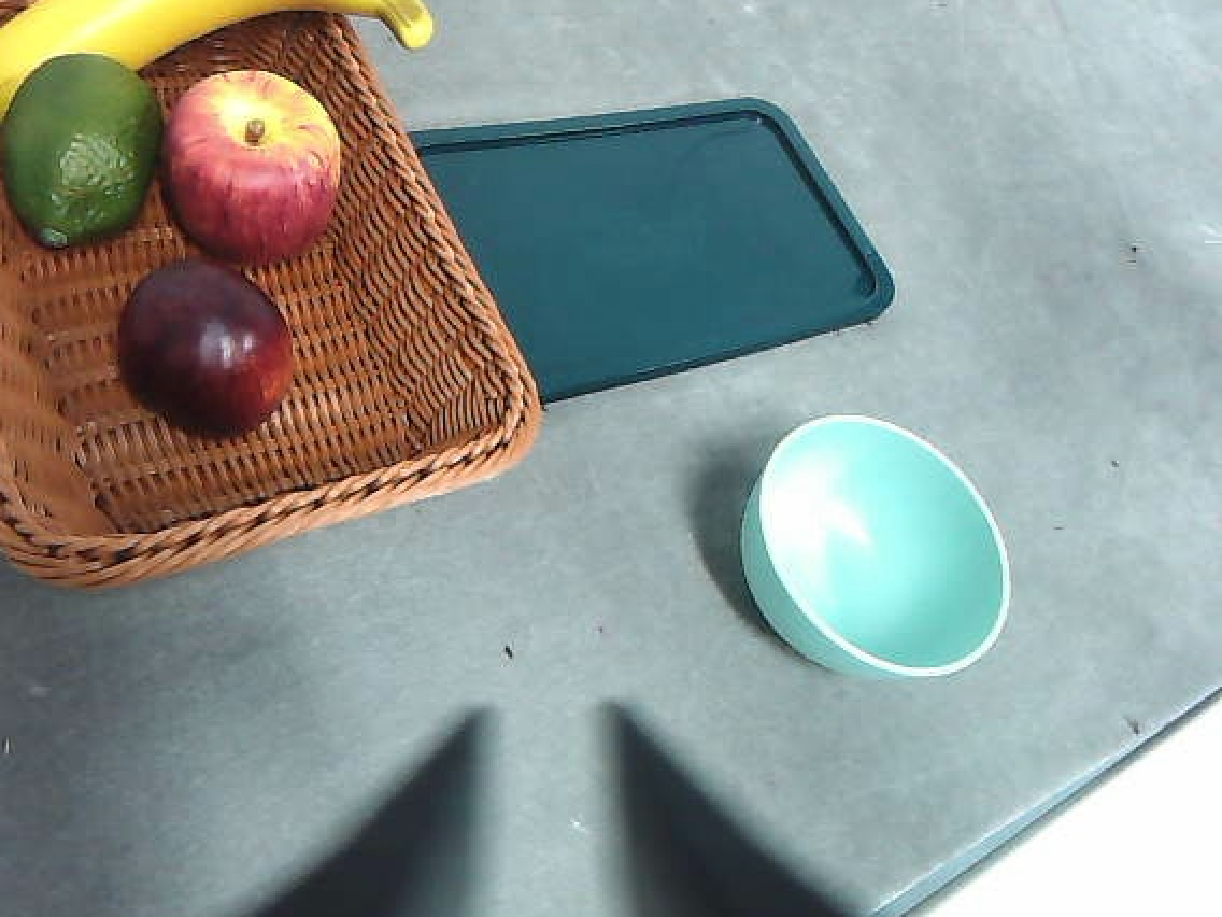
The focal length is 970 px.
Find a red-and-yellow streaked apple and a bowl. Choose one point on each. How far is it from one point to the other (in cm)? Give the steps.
Red-and-yellow streaked apple: pixel (250, 166), depth ≈ 37.6 cm
Bowl: pixel (876, 547), depth ≈ 48.6 cm
Gap in the image plane ≈ 31.6 cm
Depth gap = 48.6 − 37.6 = 11.0 cm
Total distance = √(gap in the image plane² + depth gap²) = √(31.6² + 11.0²) = 33.5 cm
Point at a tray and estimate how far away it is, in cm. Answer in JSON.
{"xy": [652, 237], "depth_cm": 52.7}
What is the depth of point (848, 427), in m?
0.458
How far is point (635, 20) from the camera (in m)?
0.613
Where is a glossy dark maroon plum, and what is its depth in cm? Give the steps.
Position in the image: (205, 345)
Edges: (160, 413), (250, 284)
Size in the image = √((250 − 160)² + (413 − 284)²) = 157 px
Actual size ≈ 5.8 cm
Distance from the camera = focal length × actual size ÷ size in the image = 970 × 5.8 ÷ 157 = 35.8 cm
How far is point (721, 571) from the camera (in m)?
0.452
